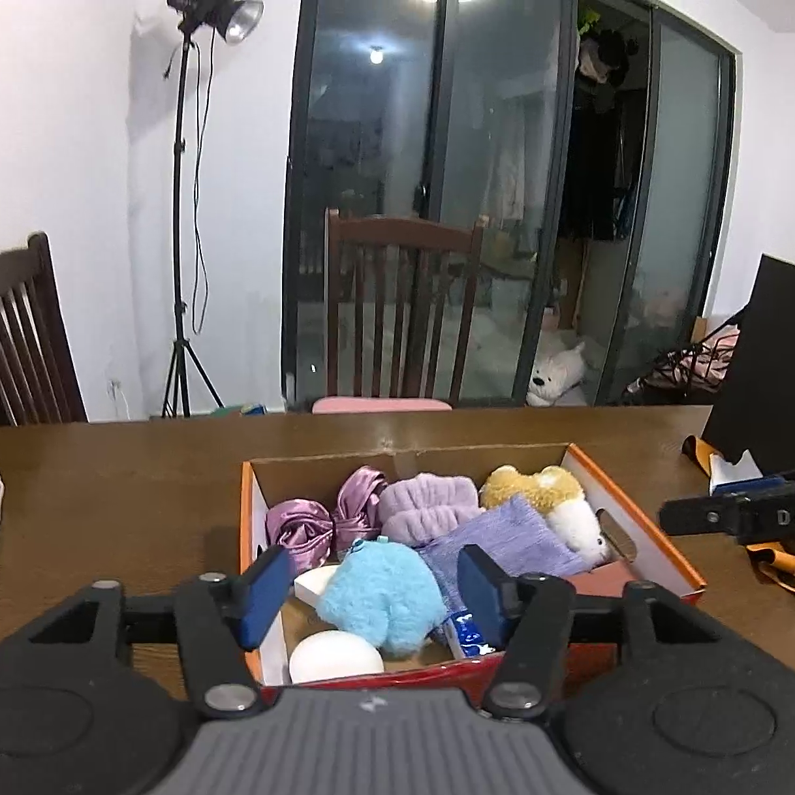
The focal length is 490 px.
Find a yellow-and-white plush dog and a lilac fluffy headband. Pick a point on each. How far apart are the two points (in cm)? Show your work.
Yellow-and-white plush dog: at (554, 506), depth ≈ 42.2 cm
Lilac fluffy headband: at (427, 510), depth ≈ 40.1 cm
Difference in the image plane ≈ 12.0 cm
Depth difference = 42.2 - 40.1 = 2.1 cm
Distance = sqrt(difference in the image plane^2 + depth difference^2) = sqrt(12.0^2 + 2.1^2) = 12.2 cm
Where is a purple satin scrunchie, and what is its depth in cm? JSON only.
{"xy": [326, 523], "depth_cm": 40.1}
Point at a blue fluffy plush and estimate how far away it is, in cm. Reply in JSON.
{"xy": [381, 598], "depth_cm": 32.1}
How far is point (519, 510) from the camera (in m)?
0.404
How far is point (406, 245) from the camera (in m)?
1.141
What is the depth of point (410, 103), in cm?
163.3
